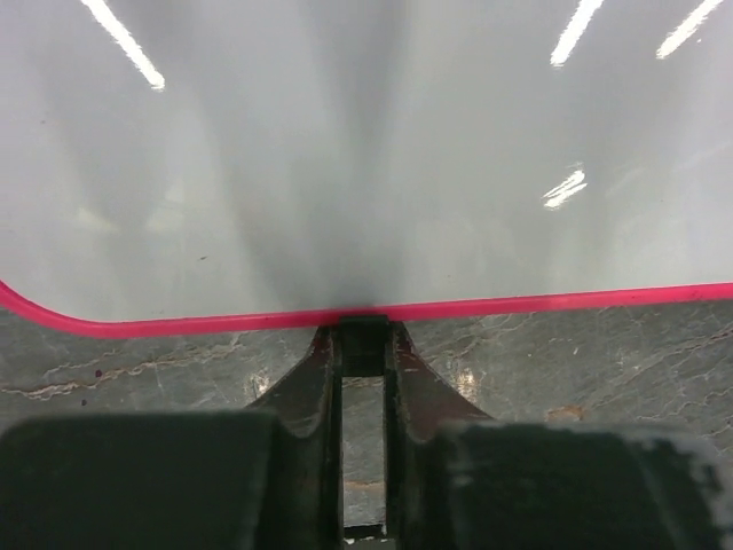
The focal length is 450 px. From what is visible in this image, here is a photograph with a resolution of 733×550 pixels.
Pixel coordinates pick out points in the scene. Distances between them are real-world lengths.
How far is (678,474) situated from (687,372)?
163 mm

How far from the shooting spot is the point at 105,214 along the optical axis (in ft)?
0.439

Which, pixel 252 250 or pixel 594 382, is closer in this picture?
pixel 252 250

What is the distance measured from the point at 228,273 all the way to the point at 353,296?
40mm

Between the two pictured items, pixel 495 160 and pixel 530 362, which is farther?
pixel 530 362

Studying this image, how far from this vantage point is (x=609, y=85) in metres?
0.132

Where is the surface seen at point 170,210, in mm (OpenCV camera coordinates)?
(-61, -20, 135)

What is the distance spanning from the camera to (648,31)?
128 mm

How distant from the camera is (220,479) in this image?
0.030m

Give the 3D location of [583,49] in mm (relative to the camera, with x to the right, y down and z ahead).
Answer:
(61, -65, 128)

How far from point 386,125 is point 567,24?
58mm

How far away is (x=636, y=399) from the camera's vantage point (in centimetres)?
16.3

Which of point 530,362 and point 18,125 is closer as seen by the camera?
point 18,125

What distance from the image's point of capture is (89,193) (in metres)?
0.132

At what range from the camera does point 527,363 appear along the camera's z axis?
158 mm

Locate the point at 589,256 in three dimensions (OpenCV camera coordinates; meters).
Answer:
(0.071, -0.007, 0.147)

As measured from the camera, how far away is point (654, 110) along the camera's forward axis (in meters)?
0.135

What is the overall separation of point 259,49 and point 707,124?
0.448 feet

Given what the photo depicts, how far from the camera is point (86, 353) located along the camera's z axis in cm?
15.0

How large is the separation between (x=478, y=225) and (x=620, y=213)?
47 millimetres

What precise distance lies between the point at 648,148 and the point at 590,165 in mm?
19
